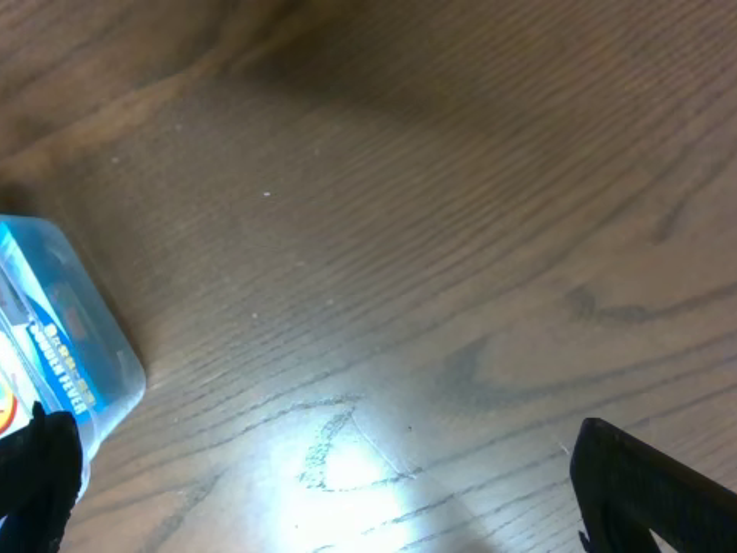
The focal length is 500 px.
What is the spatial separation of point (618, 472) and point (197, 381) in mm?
220

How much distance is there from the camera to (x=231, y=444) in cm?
26.4

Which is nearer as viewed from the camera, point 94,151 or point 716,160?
point 94,151

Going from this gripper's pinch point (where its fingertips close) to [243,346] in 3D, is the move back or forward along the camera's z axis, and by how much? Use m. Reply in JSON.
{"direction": "forward", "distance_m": 0.164}

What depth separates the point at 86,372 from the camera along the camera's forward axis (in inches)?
8.66

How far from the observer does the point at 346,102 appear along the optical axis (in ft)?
0.817

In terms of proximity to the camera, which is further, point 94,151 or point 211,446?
point 211,446

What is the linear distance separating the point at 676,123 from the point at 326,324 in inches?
7.99

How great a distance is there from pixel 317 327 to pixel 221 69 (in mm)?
139

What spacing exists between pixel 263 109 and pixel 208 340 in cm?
12.2

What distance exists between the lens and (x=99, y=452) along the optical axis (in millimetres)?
260

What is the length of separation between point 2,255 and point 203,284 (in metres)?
0.090

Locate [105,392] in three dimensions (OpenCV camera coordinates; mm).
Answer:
(-125, 55, 226)

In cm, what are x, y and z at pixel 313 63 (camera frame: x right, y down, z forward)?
(-2.7, -10.6, 24.6)

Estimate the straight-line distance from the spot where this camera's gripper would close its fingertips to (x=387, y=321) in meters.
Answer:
0.169

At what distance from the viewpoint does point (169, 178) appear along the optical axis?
0.811 feet

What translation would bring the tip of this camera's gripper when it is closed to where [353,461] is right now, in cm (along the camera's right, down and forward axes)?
(0.0, 6.6, 17.5)

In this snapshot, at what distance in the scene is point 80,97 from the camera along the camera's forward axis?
0.240m

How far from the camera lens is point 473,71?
251 millimetres

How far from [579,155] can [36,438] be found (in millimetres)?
258

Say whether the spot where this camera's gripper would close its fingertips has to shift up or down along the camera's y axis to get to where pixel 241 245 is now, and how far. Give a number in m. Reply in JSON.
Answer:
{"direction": "up", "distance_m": 0.051}

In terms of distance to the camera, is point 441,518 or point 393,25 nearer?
point 393,25

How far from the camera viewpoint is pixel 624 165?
261 mm

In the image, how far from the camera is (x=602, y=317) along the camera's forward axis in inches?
10.59

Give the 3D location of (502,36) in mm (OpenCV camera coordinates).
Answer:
(66, -119, 251)
